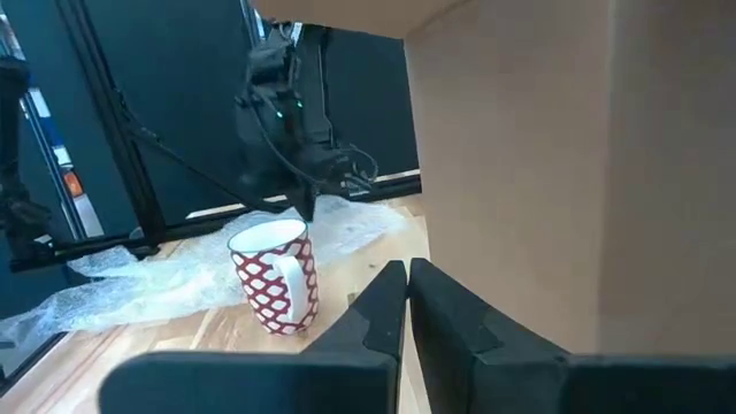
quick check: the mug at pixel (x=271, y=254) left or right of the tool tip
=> Left.
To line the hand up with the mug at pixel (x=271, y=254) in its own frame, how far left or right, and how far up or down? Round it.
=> Left 4 in, down 5 in.
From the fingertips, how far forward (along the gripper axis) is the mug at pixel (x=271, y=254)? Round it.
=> 9 in.
